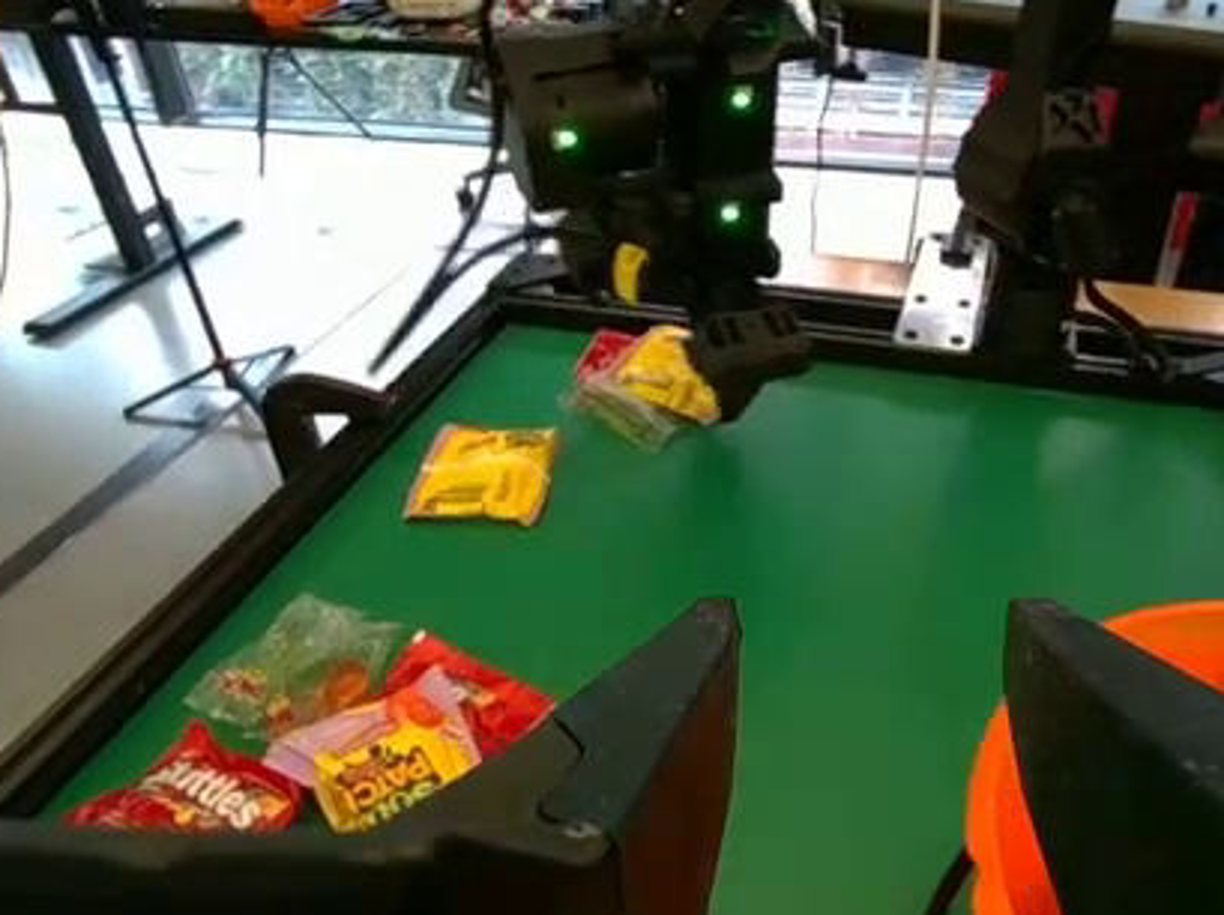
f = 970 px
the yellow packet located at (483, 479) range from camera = 52.8 cm
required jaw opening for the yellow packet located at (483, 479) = 7.6 cm
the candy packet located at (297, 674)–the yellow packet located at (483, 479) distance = 14.9 cm
